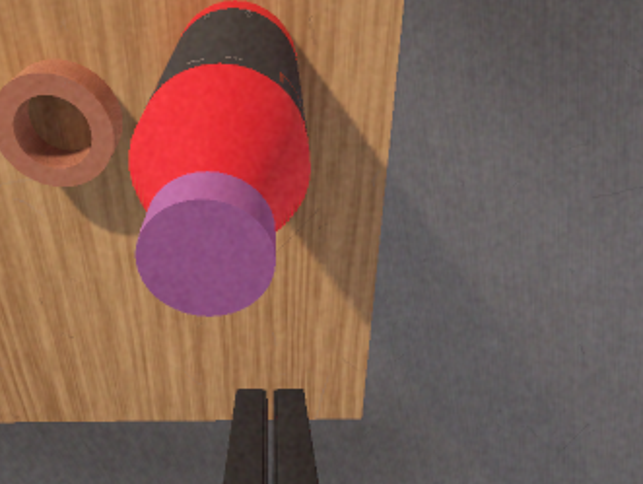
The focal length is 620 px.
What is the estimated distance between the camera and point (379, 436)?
38.6cm

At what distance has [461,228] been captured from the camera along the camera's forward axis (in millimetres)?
310

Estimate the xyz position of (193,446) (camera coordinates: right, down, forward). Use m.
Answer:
(-0.081, 0.128, 0.381)

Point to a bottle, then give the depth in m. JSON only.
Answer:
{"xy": [222, 150], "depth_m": 0.142}

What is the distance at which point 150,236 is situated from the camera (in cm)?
12.6

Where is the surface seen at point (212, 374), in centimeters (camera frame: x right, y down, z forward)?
(-6.3, 7.6, 34.9)

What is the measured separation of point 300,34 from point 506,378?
9.07 inches

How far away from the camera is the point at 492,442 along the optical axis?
396mm

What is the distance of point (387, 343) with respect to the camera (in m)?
0.35

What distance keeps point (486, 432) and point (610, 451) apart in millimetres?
85

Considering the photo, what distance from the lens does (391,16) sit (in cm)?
25.4

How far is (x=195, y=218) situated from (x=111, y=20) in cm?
15.9

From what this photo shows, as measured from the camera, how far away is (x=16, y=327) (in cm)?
32.2

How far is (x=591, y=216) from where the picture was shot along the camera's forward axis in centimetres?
31.2
